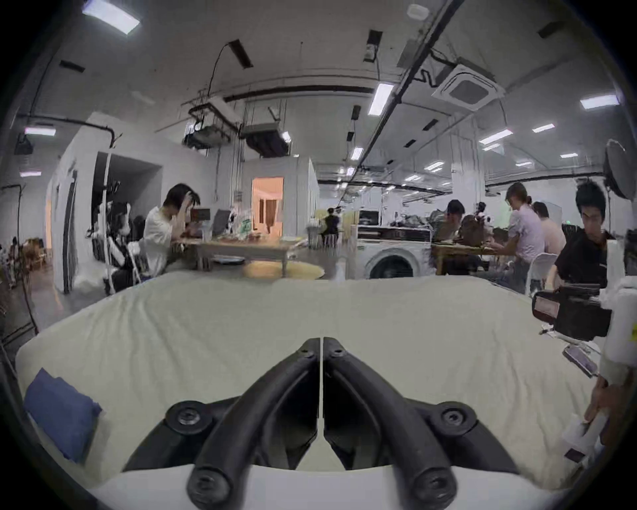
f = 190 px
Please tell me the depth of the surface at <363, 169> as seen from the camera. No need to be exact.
743 centimeters
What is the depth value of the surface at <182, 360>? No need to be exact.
29 centimeters
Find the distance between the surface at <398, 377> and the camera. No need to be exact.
30 centimeters
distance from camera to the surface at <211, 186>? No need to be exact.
520 centimeters
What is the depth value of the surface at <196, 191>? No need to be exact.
458 centimeters
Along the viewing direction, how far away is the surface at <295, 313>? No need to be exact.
58 centimeters
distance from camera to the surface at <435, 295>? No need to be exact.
72 centimeters
